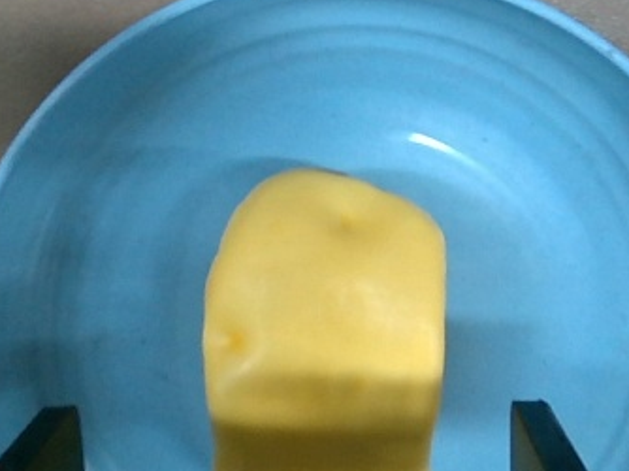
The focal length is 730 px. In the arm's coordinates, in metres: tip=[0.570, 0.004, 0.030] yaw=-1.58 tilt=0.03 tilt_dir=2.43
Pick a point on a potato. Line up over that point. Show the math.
Potato: at (326, 343)
Going straight down, the gripper lands at: (297, 421)
Error right in the image ≈ 0.008 m
Error up in the image ≈ 0.025 m
Image right, in the arm's axes = (cos(yaw), sin(yaw)) = (cos(-1.58), sin(-1.58)) = (-0.009, -1.000)
Image up, in the arm's axes = (-sin(yaw), cos(yaw)) = (1.000, -0.009)
Move = error right * image right + error up * image up = 0.008 * (-0.009, -1.000) + 0.025 * (1.000, -0.009) = (0.025, -0.008) m
Goal = tip + move = (0.570, 0.004) + (0.025, -0.008) = (0.595, -0.004) m
Length of the move = sqrt(0.025^2 + (-0.008)^2) = 0.026 m
Lined up before moving (within 0.02 m)? 0.026 >= 0.02, so no
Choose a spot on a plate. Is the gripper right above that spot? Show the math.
Plate: at (586, 191)
Going straight down, the gripper lands at: (297, 421)
Error right in the image ≈ 0.071 m
Error up in the image ≈ 0.047 m
Image right, in the arm's axes = (cos(yaw), sin(yaw)) = (cos(-1.58), sin(-1.58)) = (-0.009, -1.000)
Image up, in the arm's axes = (-sin(yaw), cos(yaw)) = (1.000, -0.009)
Move = error right * image right + error up * image up = 0.071 * (-0.009, -1.000) + 0.047 * (1.000, -0.009) = (0.046, -0.071) m
Goal = tip + move = (0.570, 0.004) + (0.046, -0.071) = (0.616, -0.067) m
Length of the move = sqrt(0.046^2 + (-0.071)^2) = 0.085 m
Lined up (within 0.02 m)? 0.085 >= 0.02, so no
